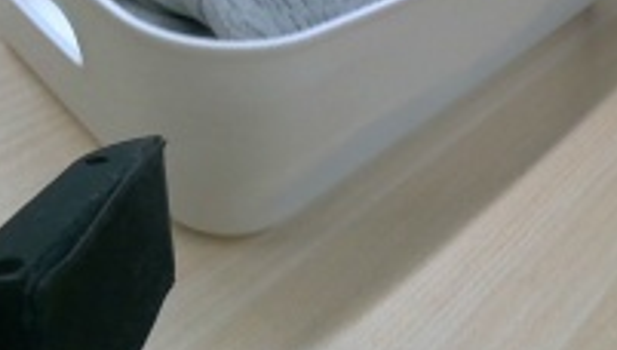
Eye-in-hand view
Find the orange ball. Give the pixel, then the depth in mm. No orange ball in this image
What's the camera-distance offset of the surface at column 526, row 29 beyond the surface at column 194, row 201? 55 millimeters
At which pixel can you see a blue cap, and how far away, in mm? No blue cap visible
